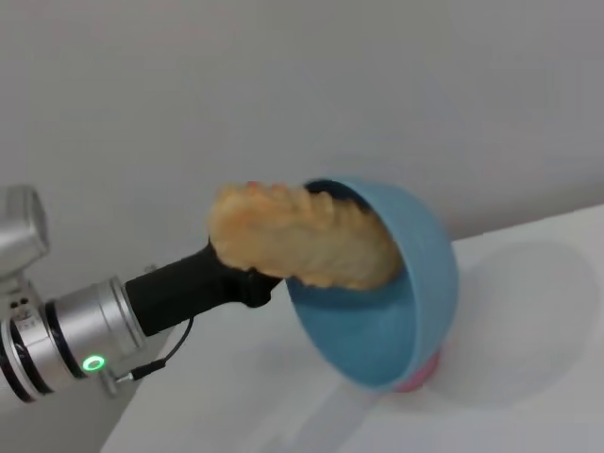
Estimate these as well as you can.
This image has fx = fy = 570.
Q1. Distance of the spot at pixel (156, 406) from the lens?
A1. Roughly 783 mm

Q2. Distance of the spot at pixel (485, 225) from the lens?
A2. Roughly 589 mm

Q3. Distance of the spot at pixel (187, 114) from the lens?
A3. Roughly 603 mm

